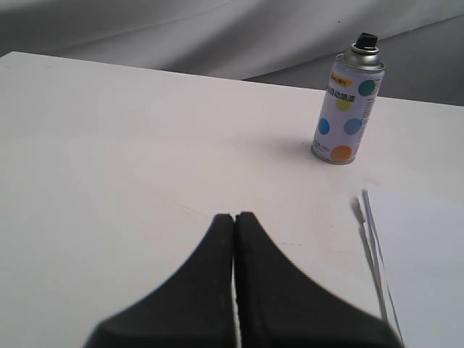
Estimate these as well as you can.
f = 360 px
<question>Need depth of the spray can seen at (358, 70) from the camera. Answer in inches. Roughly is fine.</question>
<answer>Around 16 inches.</answer>
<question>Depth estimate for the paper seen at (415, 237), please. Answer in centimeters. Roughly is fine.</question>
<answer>Roughly 37 centimeters.</answer>
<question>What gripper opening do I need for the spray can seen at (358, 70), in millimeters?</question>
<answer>I'd put it at 57 millimeters.</answer>
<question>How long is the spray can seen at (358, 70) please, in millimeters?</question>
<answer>162 millimeters.</answer>
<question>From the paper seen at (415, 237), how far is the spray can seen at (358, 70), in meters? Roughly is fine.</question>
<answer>Close to 0.19 meters.</answer>
